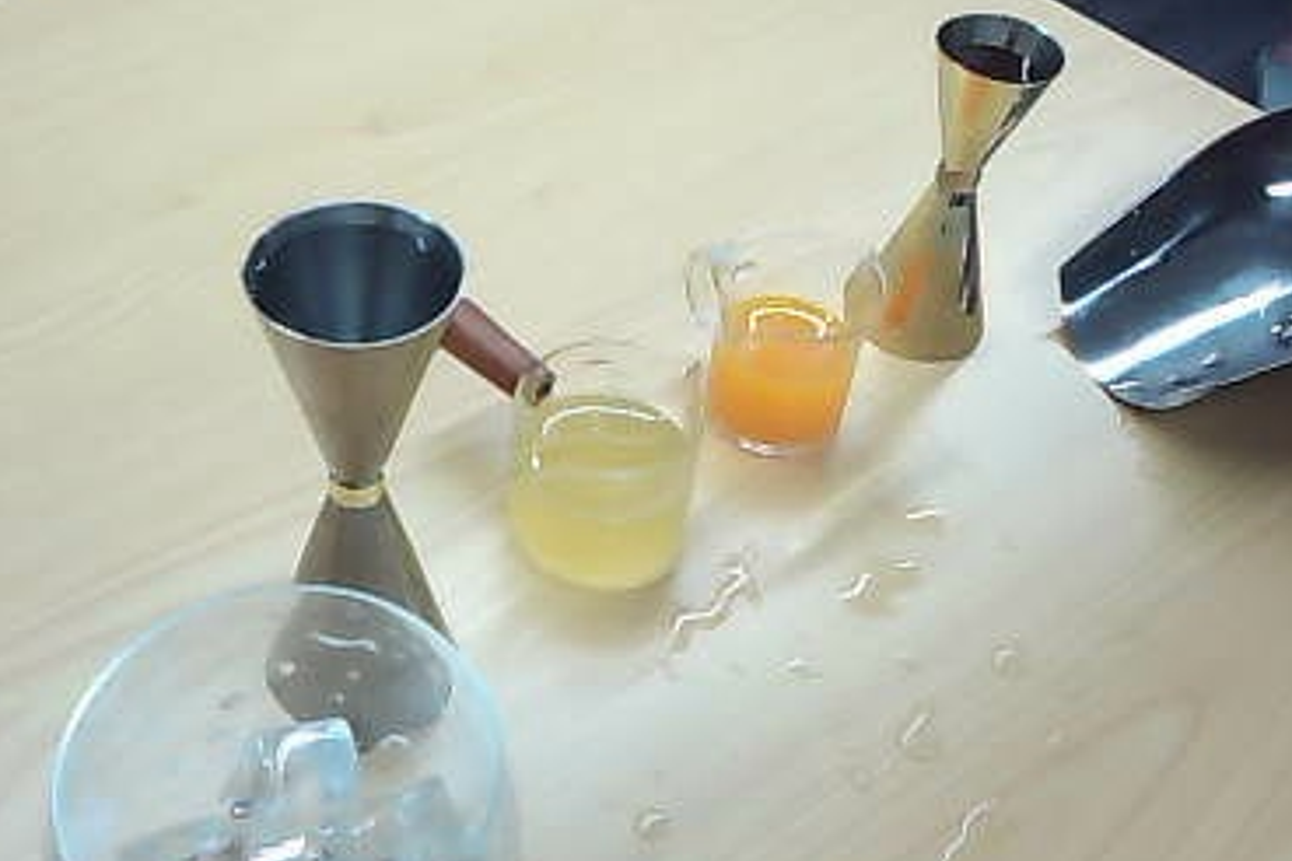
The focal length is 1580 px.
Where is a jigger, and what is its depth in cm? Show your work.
Pixel: (999, 57)
Endpoints: (900, 355), (1012, 20)
Size in pixels = sqrt((1012 - 900)^2 + (355 - 20)^2) = 353 px
Physical size: about 13.1 cm
Depth = focal length * physical size / size in pixels = 1580 * 13.1 / 353 = 58.6 cm
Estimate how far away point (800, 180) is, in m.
0.682
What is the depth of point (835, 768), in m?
0.468
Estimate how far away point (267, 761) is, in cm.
23.9
